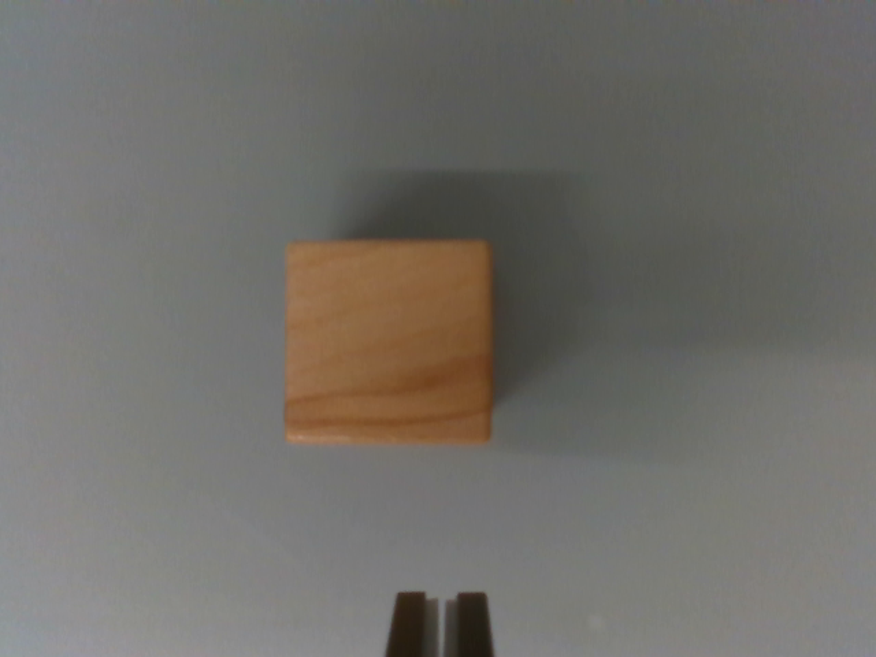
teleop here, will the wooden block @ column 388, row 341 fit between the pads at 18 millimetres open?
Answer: no
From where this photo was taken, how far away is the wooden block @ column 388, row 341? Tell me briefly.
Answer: Approximately 176 millimetres.
